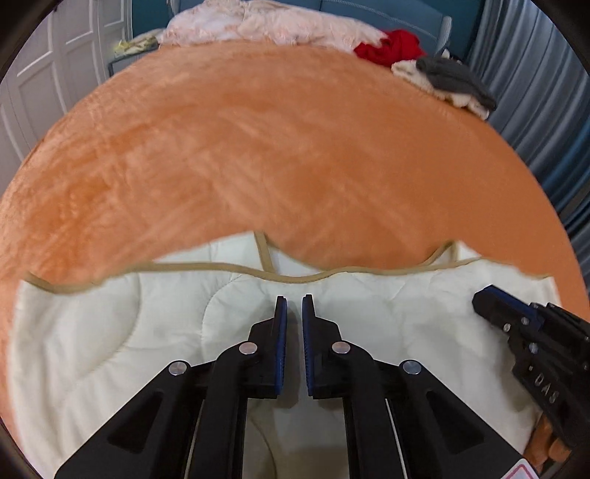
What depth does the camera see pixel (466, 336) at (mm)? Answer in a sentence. The depth is 119 millimetres.
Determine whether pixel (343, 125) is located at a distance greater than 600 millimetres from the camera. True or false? False.
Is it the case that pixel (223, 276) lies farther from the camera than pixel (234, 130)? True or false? False.
